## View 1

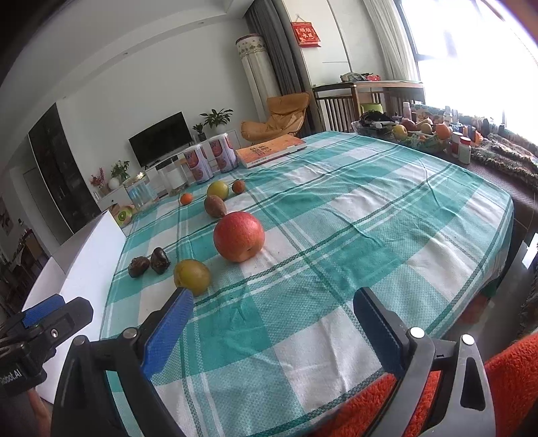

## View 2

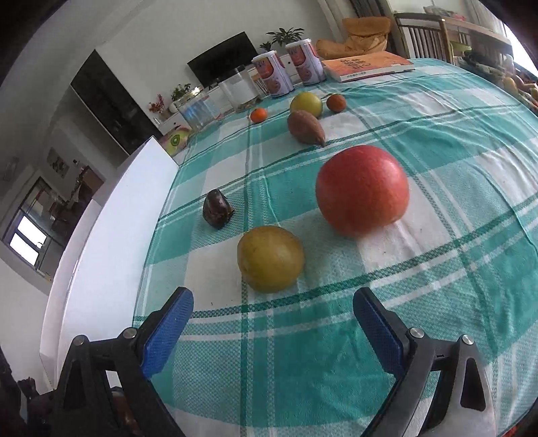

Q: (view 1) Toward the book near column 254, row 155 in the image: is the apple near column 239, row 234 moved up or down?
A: up
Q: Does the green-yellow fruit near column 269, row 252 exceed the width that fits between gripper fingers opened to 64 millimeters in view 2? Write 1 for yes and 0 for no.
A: 0
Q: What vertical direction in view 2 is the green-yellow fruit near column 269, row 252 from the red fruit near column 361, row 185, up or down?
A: down
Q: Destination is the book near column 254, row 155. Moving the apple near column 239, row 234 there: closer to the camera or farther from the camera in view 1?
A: farther
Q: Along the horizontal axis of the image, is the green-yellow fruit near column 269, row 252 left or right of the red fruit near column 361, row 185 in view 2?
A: left
